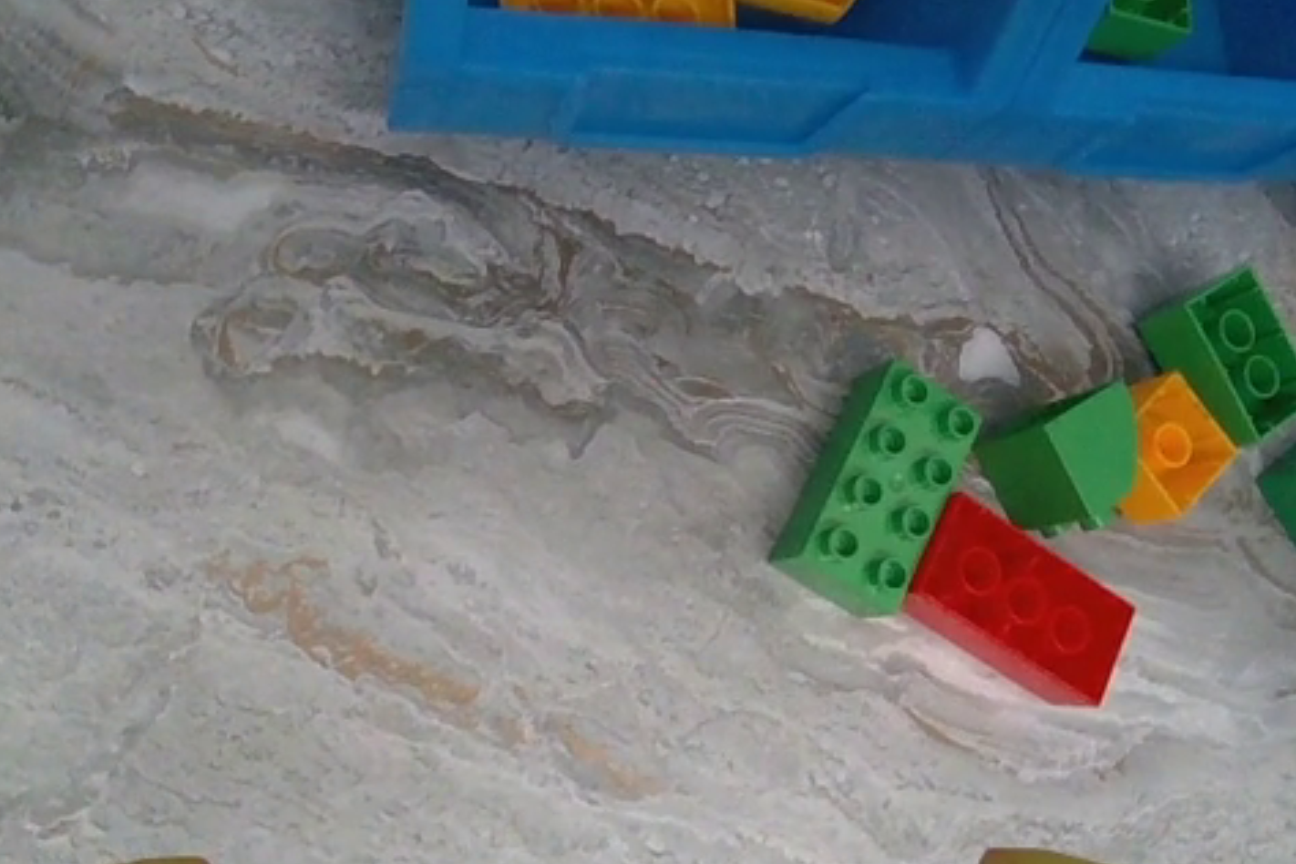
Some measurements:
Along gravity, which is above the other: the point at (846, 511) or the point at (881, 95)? The point at (881, 95)
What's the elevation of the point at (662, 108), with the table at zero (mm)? 39 mm
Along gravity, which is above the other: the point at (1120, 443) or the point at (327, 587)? The point at (1120, 443)
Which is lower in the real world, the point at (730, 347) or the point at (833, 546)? The point at (730, 347)
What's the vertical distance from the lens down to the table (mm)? 267 mm
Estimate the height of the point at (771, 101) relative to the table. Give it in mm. 45 mm
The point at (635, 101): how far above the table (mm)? 41 mm
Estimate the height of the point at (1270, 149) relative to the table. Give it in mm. 43 mm
